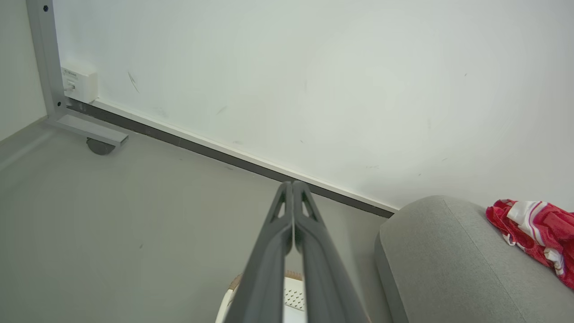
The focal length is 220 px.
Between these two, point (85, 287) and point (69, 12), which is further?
point (69, 12)

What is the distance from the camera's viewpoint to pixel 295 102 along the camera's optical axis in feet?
2.231

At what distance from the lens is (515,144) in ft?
2.472

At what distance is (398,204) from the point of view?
0.955m

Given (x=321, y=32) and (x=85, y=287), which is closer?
(x=85, y=287)

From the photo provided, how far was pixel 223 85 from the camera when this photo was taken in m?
0.649

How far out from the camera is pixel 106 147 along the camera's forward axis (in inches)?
23.86

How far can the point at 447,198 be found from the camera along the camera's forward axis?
1.987 ft

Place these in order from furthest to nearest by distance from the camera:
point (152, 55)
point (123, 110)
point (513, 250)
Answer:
1. point (123, 110)
2. point (152, 55)
3. point (513, 250)

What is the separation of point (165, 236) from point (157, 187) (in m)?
0.164

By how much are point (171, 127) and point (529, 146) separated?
1271 millimetres

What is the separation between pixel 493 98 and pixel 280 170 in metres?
0.729

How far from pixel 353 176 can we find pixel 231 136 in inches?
19.00

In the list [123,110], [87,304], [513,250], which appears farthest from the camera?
[123,110]

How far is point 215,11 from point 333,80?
35.6 centimetres

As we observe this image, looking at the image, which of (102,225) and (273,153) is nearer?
(102,225)

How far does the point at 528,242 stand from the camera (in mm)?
478

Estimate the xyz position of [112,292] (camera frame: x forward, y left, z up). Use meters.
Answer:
(0.408, 0.338, -0.234)

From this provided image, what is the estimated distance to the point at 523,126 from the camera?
0.709 m

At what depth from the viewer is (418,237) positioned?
1.898 ft

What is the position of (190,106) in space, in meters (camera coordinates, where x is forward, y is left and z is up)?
(0.691, 0.307, 0.205)

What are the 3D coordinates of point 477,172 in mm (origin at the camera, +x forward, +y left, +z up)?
(838, -745, -5)

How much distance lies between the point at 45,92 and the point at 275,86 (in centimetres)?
57.4
